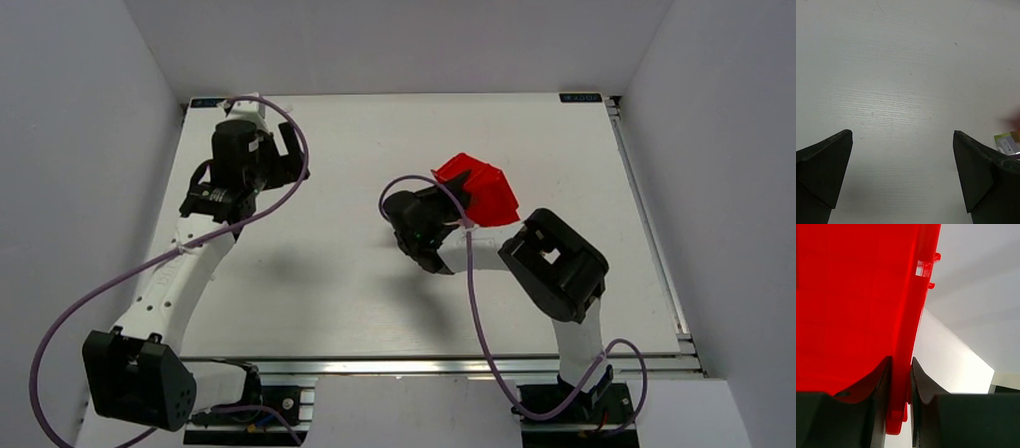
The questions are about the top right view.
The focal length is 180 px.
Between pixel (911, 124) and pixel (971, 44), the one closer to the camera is pixel (911, 124).
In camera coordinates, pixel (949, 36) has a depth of 17.2 inches.
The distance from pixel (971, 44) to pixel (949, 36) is 2.3 inches.
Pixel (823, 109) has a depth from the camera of 13.7 inches.
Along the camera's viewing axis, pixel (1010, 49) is 18.6 inches out.
